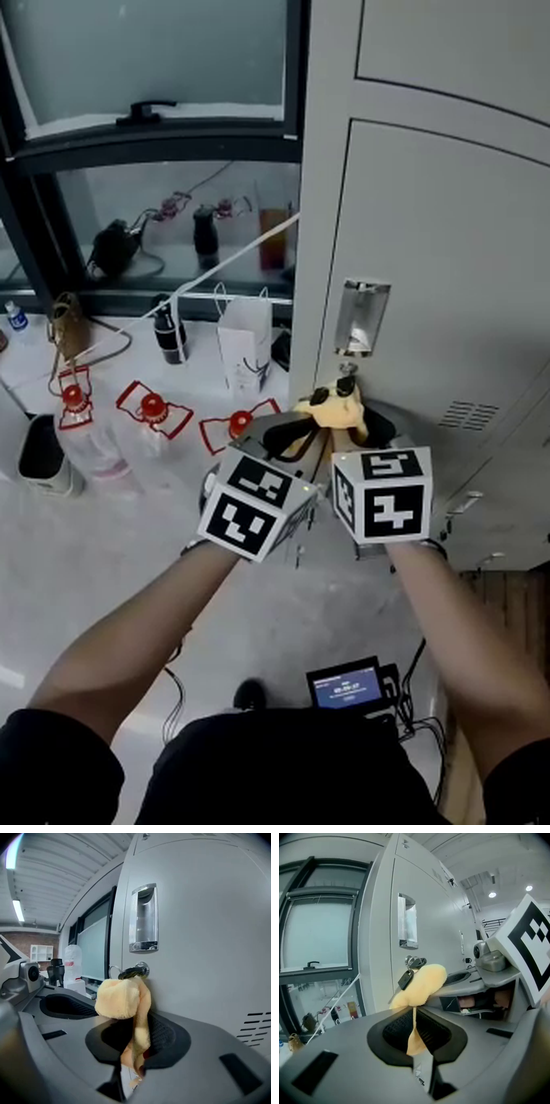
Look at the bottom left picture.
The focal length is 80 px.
Need depth of the dark-headed key at (130,973) from the camera. Round it. -> 0.10 meters
Of the chromed recessed handle at (144,917) and pixel (192,959), which has the smaller depth? -> Pixel (192,959)
What is the distance between the camera and pixel (132,1034)? Round it. -> 0.09 meters
For pixel (86,917) and pixel (156,994), which is farther from the camera? -> Pixel (86,917)
So how far away from us is pixel (76,912) in this picture? Round it. -> 1.88 meters
Of pixel (90,981) and pixel (119,909), is the latter farther from the camera? -> No
